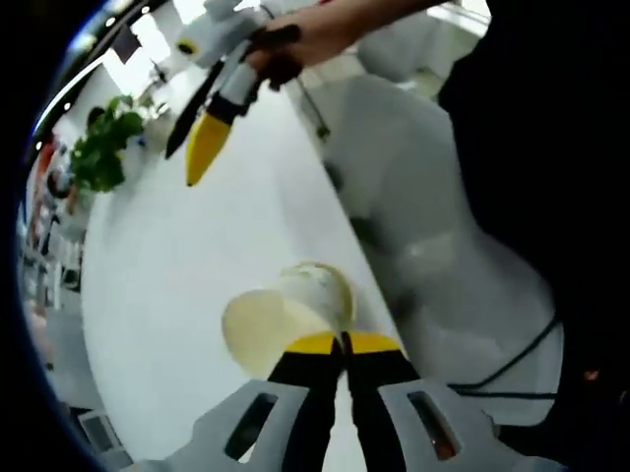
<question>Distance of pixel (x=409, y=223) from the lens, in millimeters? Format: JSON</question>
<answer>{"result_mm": 226}</answer>
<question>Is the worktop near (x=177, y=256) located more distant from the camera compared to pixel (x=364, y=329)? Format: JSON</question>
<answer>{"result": true}</answer>
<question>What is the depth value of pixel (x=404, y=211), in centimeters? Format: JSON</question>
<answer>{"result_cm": 22.8}</answer>
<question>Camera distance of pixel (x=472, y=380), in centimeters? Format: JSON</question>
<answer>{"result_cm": 14.8}</answer>
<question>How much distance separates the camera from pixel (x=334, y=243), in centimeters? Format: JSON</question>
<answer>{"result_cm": 28.1}</answer>
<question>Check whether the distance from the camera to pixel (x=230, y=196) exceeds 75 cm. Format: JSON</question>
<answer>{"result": false}</answer>
